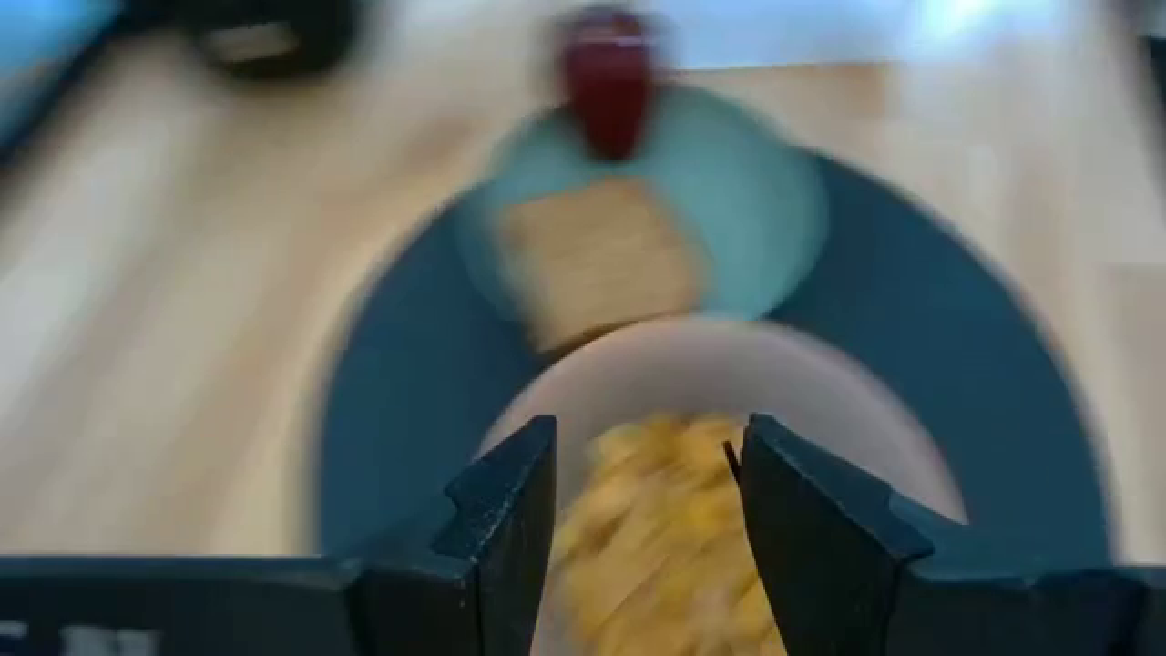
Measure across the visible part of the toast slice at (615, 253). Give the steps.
True size ~ 9.0 cm
Opposite edges: (522, 283), (682, 233)
Apparent size = sqrt((682 - 522)**2 + (283 - 233)**2) = 168 px
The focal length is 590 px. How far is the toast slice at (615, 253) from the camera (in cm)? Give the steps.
Depth = focal length * true size / apparent size = 590 * 9.0 / 168 = 31.6 cm
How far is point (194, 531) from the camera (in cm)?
27.1
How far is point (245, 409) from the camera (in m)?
0.298
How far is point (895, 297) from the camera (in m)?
0.314
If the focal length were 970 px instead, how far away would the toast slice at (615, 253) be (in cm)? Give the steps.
Depth = focal length * true size / apparent size = 970 * 9.0 / 168 = 52.0 cm
